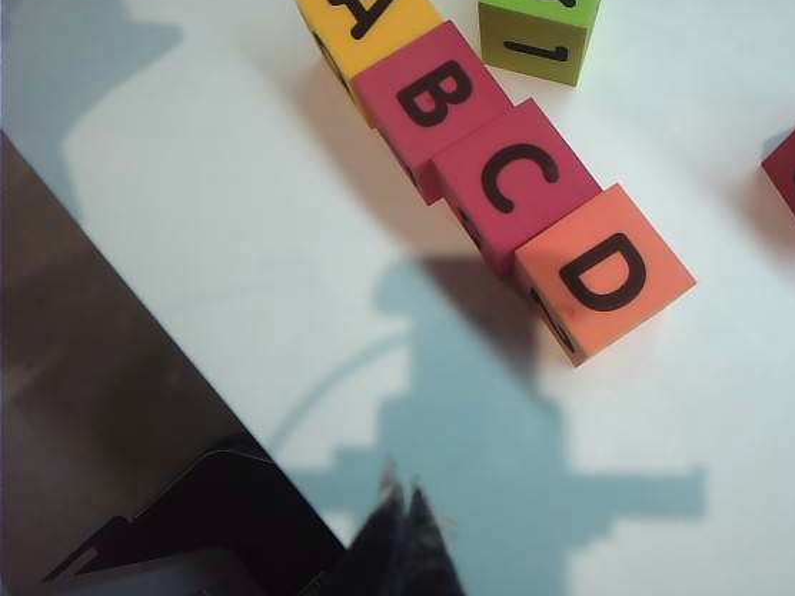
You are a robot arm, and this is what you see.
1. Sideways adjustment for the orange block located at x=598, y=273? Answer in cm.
right by 5.7
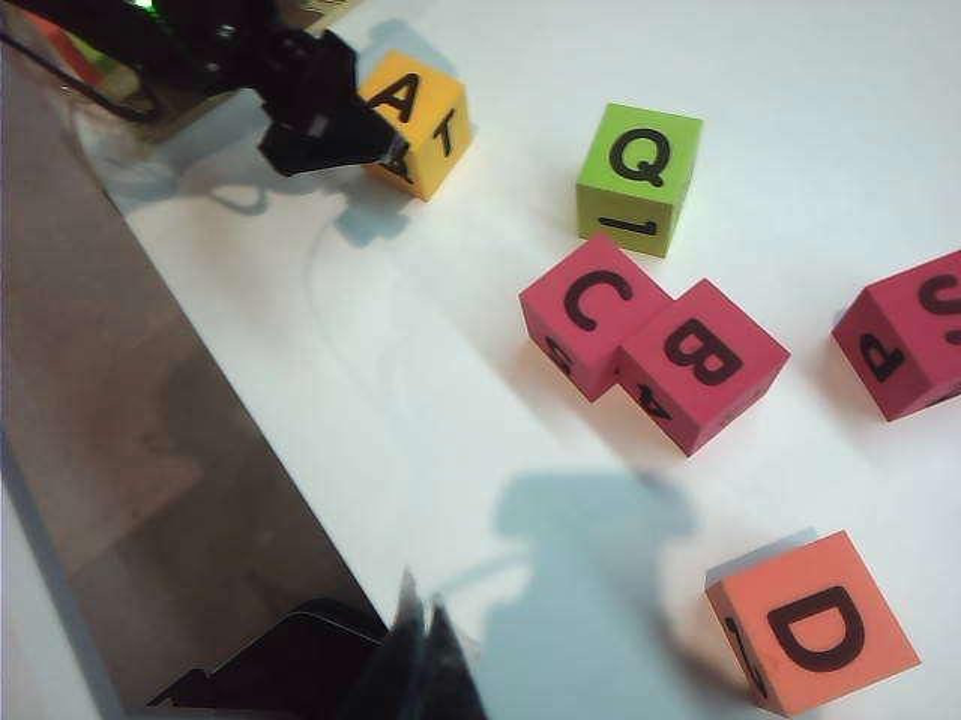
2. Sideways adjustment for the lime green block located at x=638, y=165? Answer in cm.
right by 7.7
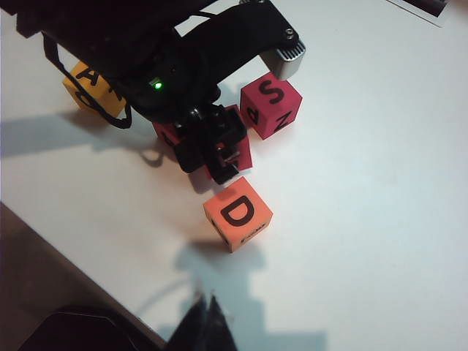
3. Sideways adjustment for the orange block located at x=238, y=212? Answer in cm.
right by 0.5
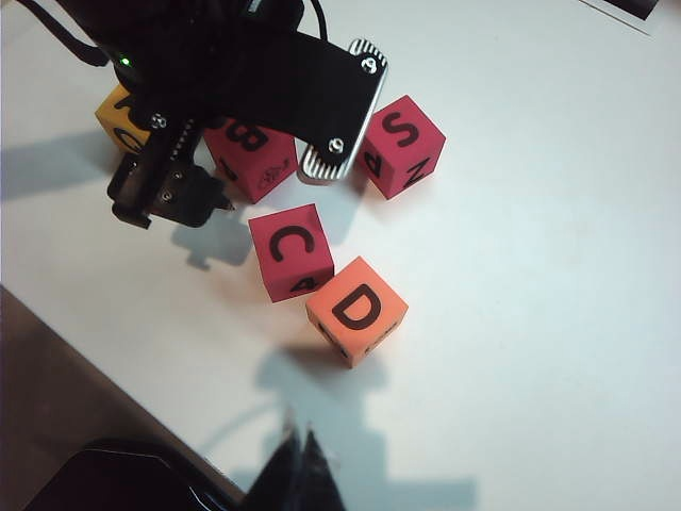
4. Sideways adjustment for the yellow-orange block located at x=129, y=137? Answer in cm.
left by 16.9
